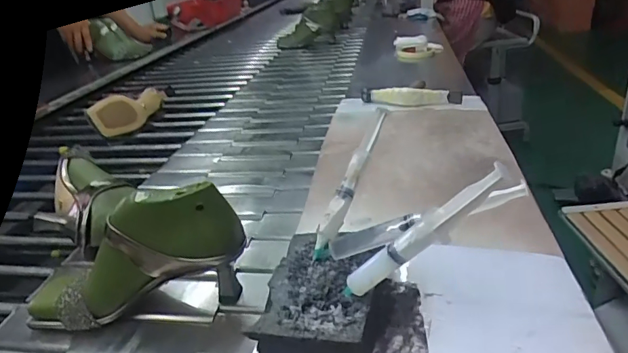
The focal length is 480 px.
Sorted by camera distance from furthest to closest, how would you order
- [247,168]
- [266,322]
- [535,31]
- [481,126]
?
[535,31] > [247,168] > [481,126] > [266,322]

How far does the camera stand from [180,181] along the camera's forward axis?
2.539ft

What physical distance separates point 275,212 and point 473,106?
390 millimetres

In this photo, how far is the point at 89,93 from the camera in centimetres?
136.3

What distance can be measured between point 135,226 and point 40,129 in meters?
0.911

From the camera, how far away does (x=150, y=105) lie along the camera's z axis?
1066mm

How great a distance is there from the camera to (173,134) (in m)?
0.996

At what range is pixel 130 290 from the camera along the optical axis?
45.6 cm

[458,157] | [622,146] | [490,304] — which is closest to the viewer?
[490,304]

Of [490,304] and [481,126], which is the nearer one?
[490,304]

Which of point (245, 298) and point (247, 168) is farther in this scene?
point (247, 168)

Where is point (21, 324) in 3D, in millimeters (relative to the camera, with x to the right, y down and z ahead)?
(-297, 150, 485)

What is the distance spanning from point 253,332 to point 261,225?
30.7cm

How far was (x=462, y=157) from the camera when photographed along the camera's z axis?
60.2 centimetres

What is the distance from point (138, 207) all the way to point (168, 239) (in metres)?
0.040

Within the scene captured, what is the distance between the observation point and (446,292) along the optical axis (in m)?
0.388

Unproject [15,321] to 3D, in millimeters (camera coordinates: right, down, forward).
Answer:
(-305, 148, 488)

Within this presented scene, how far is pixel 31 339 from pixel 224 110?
72.7 centimetres

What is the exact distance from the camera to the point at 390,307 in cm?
37.6

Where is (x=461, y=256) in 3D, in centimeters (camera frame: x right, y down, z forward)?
(13.1, 7.1, 42.4)

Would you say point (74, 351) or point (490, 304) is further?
point (74, 351)

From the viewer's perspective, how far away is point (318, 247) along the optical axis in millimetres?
393

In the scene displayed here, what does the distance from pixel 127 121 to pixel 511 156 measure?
0.740m
